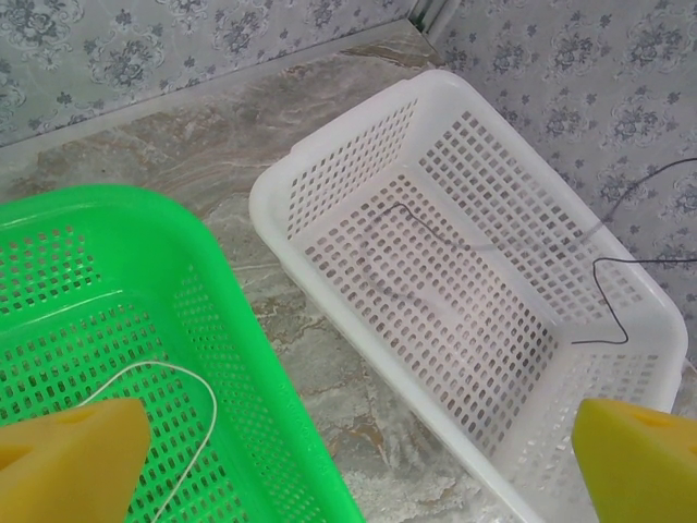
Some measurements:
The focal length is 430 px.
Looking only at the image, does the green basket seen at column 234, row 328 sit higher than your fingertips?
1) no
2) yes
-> 2
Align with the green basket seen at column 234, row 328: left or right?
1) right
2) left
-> 2
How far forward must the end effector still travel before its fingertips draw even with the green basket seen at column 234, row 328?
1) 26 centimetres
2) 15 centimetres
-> 2
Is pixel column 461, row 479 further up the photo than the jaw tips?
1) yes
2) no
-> 2
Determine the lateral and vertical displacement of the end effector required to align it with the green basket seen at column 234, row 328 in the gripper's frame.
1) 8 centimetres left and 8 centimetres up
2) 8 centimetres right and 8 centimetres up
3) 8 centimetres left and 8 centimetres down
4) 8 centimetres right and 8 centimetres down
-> 3
